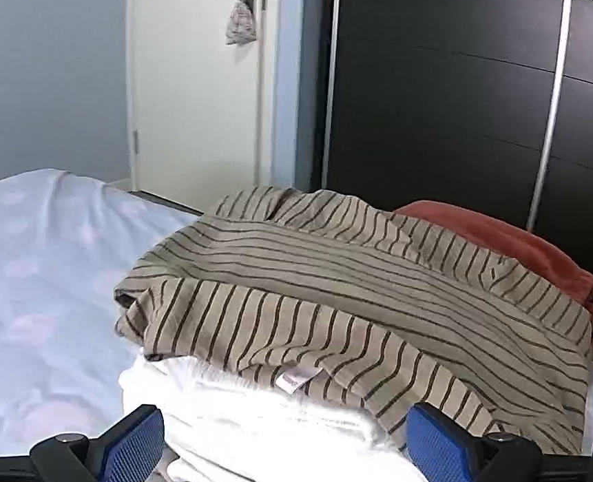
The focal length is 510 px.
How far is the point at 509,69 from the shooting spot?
1.212 meters

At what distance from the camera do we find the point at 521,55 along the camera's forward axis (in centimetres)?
117.9

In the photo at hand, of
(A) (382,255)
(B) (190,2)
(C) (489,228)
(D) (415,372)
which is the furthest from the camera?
(B) (190,2)

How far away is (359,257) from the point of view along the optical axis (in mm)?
327

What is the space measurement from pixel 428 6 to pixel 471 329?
126.1cm

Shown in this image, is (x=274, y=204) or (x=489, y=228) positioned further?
(x=489, y=228)

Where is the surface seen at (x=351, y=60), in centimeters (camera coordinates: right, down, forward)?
(16.6, -54.7, 148.1)

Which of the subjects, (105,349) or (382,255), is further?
(105,349)

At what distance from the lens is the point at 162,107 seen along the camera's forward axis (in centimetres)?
190.9

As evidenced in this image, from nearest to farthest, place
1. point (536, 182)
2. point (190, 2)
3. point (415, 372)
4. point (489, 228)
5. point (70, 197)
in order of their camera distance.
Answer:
point (415, 372)
point (489, 228)
point (70, 197)
point (536, 182)
point (190, 2)

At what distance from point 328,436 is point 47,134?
186.2cm

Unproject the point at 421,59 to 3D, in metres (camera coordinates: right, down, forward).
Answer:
(0.347, -0.515, 1.352)

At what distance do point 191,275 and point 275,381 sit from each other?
0.302 ft

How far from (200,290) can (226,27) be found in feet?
5.035

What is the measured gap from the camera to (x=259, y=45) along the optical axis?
157.1 centimetres

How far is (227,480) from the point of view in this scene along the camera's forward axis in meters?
0.290

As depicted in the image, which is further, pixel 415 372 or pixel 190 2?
pixel 190 2

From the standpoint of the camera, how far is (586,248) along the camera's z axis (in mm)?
1226

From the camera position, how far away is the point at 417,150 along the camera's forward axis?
1.450 metres

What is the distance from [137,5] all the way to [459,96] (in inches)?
51.07

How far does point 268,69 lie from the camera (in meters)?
1.579

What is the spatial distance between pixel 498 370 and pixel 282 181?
1.473 metres

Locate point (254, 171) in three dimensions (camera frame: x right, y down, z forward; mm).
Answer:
(-144, -239, 1752)
